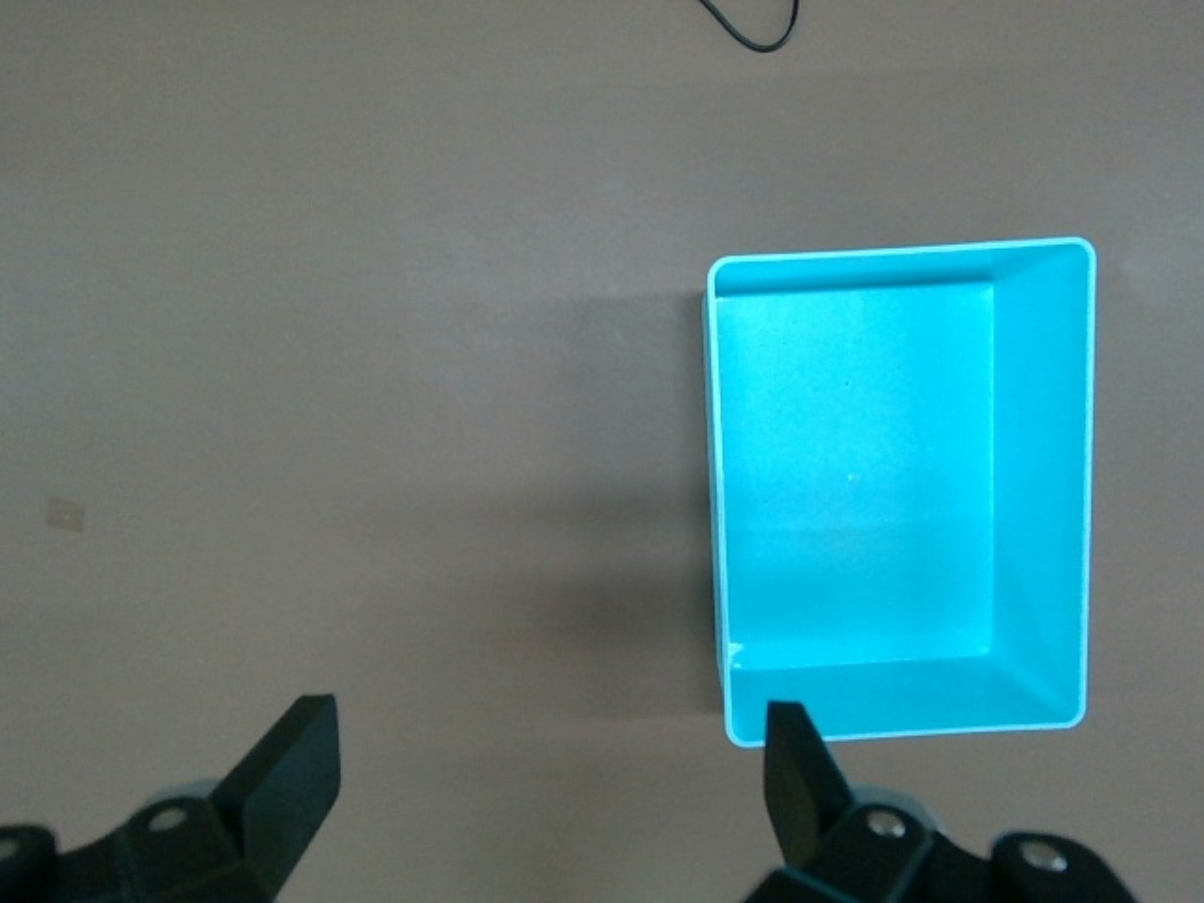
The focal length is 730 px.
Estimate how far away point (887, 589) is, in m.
0.57
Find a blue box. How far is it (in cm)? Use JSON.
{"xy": [900, 390], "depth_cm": 55.6}
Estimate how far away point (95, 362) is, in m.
0.56
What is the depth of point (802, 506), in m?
0.57
